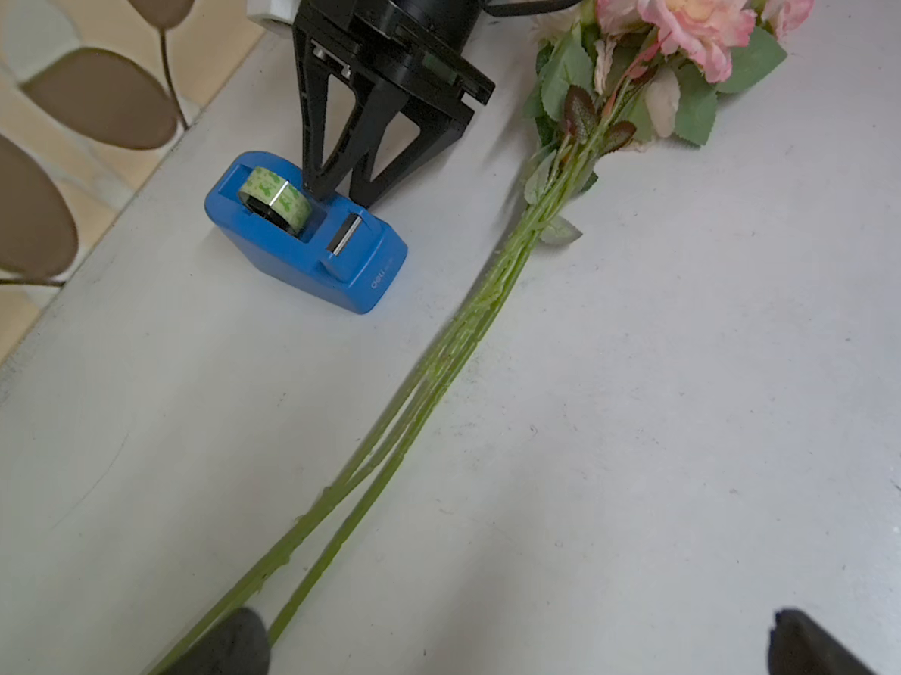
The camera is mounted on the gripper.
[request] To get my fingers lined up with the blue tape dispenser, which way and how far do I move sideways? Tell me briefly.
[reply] Probably 10.6 cm left.
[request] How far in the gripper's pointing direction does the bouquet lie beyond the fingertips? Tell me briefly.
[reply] Around 21.8 cm to go.
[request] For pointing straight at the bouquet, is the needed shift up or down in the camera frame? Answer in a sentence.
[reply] Go up.
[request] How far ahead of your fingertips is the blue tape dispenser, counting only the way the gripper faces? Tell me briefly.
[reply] 21.2 cm from the fingertips.
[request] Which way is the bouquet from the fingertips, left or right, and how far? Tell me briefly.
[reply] 7.3 cm right or so.
